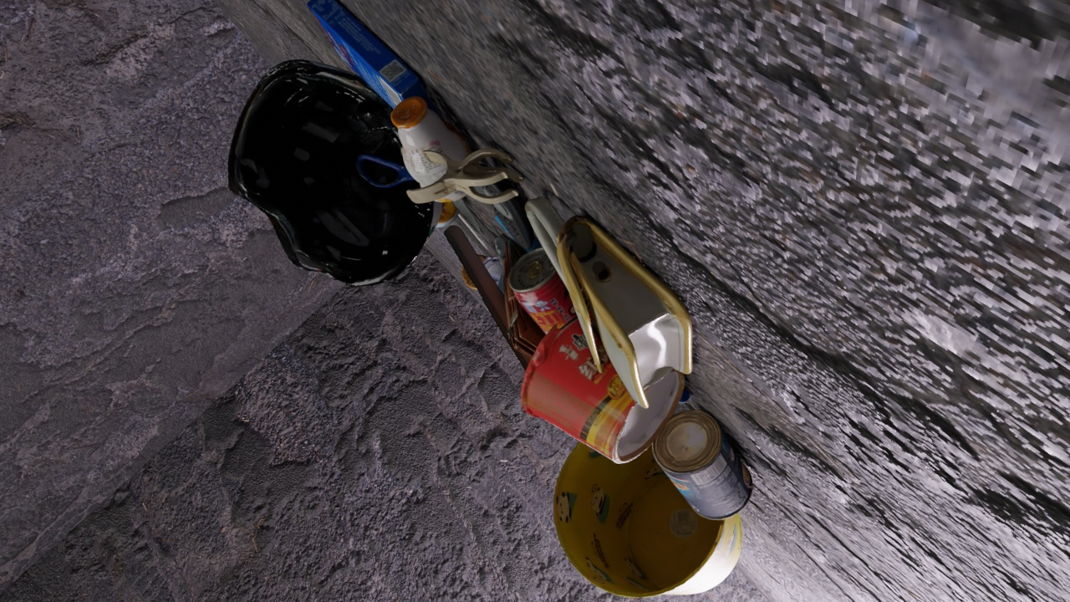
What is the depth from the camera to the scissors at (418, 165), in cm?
80.5
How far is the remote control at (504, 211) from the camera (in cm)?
74.5
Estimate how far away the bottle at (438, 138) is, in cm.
72.6
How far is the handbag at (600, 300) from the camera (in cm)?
63.3
